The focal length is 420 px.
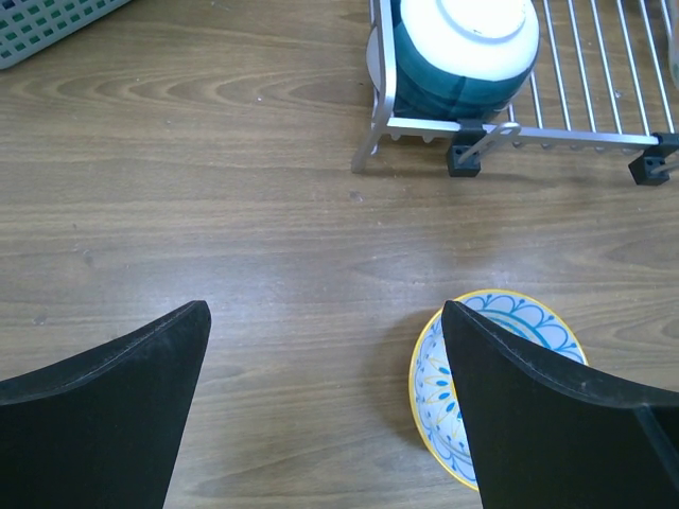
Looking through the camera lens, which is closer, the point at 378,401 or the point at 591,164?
the point at 378,401

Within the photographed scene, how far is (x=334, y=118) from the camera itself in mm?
334

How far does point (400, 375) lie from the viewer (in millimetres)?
298

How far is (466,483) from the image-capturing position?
0.231 meters

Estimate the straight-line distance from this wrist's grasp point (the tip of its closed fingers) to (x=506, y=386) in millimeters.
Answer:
72

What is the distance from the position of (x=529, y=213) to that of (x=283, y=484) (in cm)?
27.9

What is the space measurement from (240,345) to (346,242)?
10.6 cm

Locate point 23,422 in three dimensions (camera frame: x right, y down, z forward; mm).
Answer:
(-50, 26, 64)

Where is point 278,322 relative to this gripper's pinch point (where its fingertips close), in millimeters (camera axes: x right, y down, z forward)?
(-38, 26, 143)

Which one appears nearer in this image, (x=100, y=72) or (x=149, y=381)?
(x=149, y=381)

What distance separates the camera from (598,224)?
35.3 cm

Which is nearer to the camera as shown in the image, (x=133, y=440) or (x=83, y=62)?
(x=133, y=440)

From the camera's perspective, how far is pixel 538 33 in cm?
26.5

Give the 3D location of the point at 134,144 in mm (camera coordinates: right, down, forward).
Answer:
(-153, -84, 303)

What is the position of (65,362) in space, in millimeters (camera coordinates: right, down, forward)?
(-61, 23, 91)

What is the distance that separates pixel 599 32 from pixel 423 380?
37.5 cm

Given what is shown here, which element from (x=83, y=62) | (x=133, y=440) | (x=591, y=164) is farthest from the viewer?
(x=591, y=164)

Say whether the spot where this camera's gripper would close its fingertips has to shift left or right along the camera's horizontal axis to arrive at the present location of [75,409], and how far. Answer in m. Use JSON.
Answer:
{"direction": "left", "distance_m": 0.043}

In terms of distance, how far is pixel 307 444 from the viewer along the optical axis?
0.911ft

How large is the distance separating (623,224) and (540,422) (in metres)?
0.354

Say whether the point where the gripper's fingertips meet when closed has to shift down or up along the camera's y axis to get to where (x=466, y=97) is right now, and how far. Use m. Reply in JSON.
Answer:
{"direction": "up", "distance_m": 0.120}

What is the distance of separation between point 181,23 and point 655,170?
381mm

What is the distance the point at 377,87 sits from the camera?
0.931 ft

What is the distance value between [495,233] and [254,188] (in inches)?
7.65

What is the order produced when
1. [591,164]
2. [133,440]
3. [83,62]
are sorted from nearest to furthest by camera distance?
[133,440] < [83,62] < [591,164]

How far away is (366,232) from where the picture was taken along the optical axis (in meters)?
0.317

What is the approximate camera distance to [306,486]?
0.893ft
